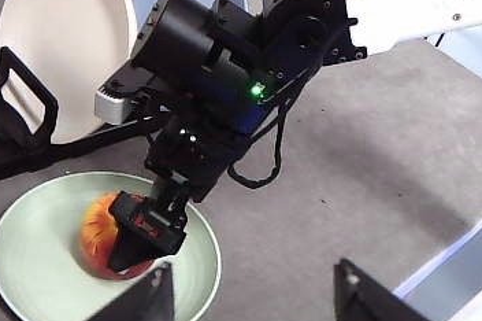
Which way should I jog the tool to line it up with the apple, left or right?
left
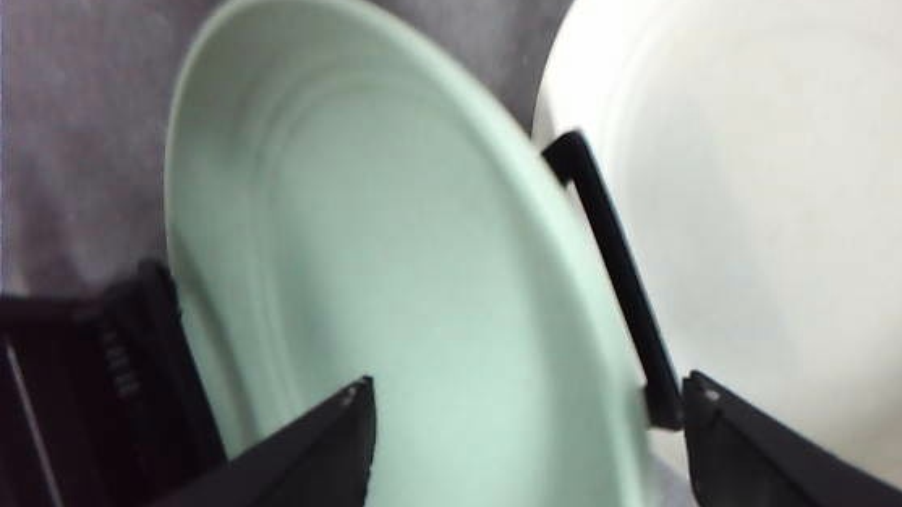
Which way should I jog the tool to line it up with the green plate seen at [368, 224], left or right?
left
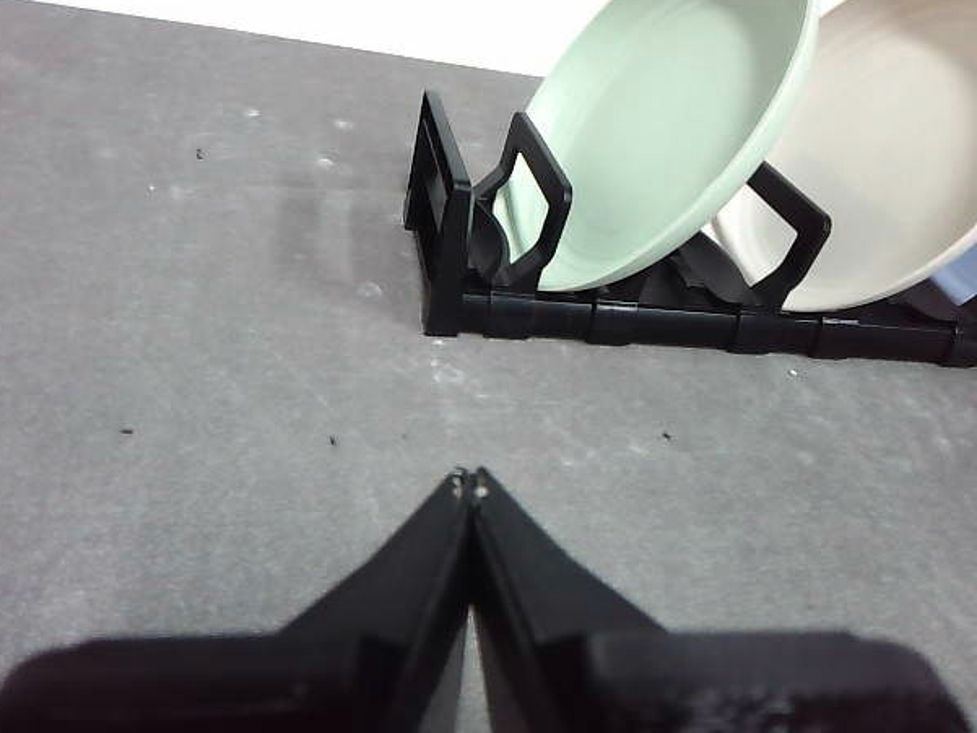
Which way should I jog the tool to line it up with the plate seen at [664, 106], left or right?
right
